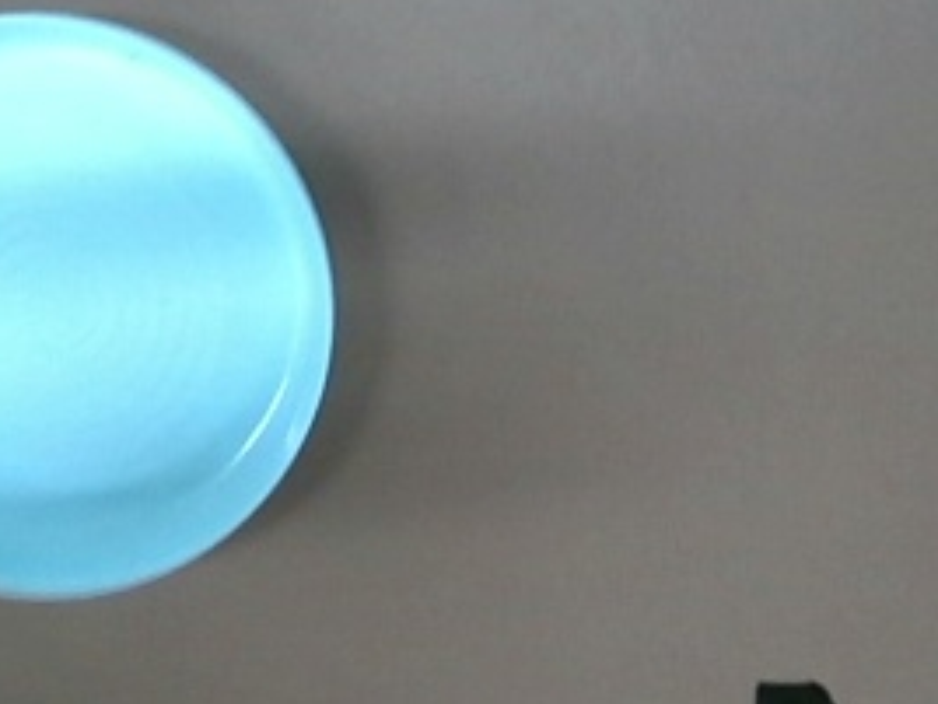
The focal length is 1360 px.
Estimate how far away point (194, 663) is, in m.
0.455
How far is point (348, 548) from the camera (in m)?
0.451
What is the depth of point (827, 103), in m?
0.432
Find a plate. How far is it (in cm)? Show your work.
Location: (36, 292)
Endpoints: (35, 15), (35, 597)
Size in pixels = 597 - 15 = 582 px
Real size ≈ 18.4 cm
Depth = focal length * real size / size in pixels = 1360 * 18.4 / 582 = 43.0 cm
